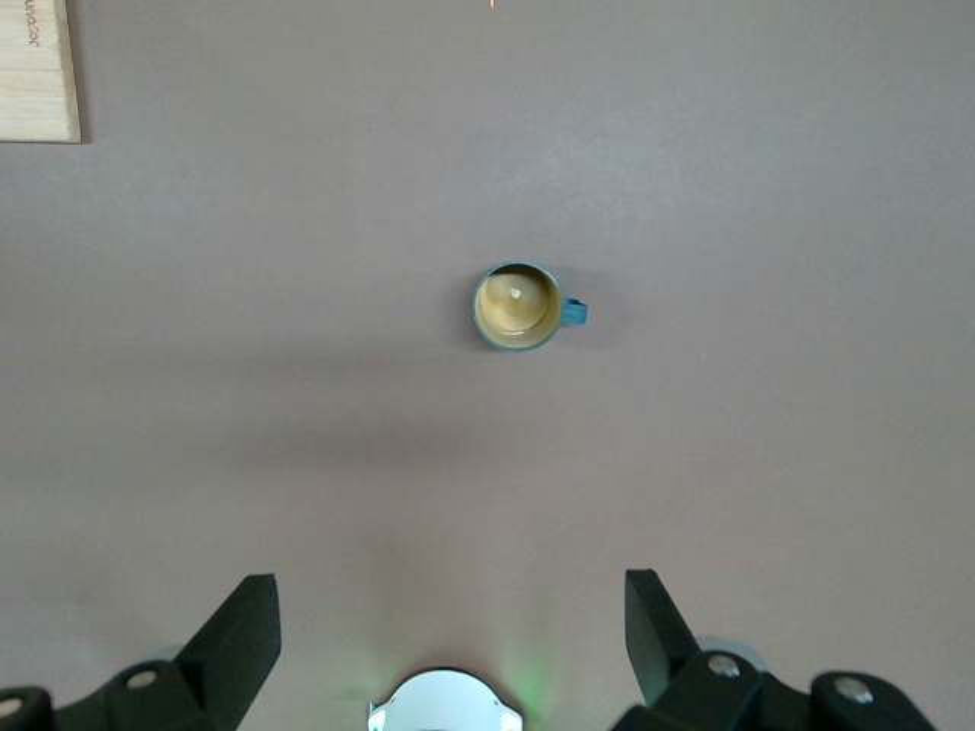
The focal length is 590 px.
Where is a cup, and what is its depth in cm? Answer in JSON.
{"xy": [523, 308], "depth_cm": 62.2}
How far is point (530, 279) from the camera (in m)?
0.615
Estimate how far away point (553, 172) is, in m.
0.594
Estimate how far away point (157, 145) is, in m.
0.599
